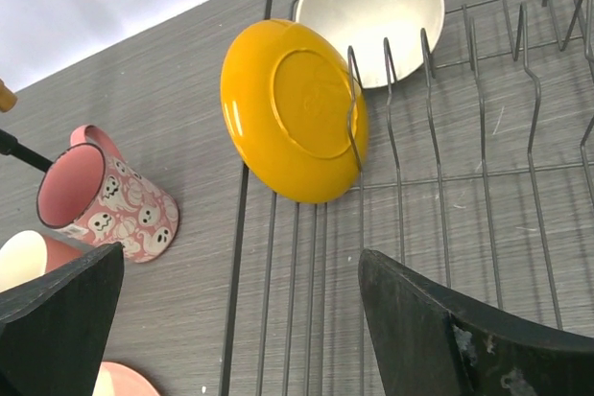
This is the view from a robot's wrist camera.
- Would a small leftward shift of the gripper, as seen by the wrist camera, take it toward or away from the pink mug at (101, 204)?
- toward
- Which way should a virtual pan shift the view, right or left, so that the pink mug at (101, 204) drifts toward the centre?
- left
